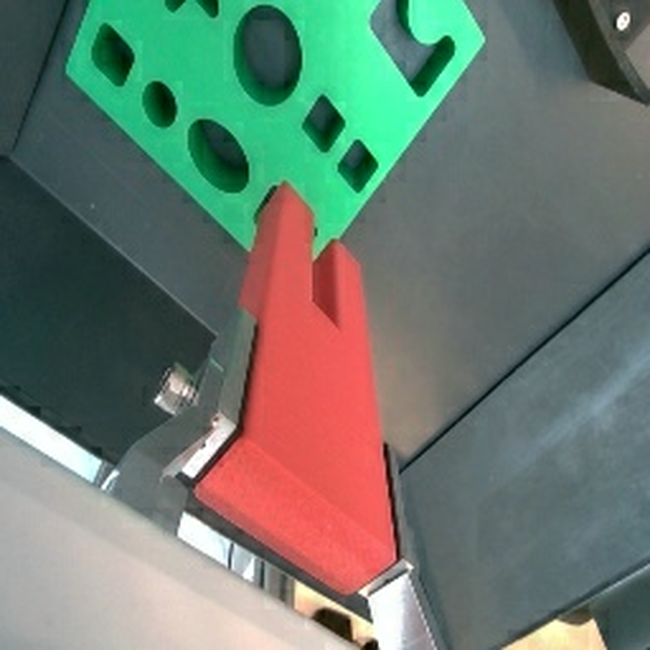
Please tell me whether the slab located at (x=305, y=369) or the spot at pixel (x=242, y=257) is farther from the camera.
the spot at pixel (x=242, y=257)

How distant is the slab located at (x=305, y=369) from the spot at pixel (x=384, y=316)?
around 32.9 cm

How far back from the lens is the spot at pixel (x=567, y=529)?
around 44.8 cm

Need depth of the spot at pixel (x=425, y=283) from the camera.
around 44.4 cm

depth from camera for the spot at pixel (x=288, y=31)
around 33.8 cm

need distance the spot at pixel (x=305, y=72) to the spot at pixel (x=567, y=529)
around 45.6 cm

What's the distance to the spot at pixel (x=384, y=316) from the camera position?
around 46.1 cm

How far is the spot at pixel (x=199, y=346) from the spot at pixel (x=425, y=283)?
around 25.8 cm

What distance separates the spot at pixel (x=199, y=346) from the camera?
around 44.3 cm

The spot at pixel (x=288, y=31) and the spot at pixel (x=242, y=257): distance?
around 17.2 cm

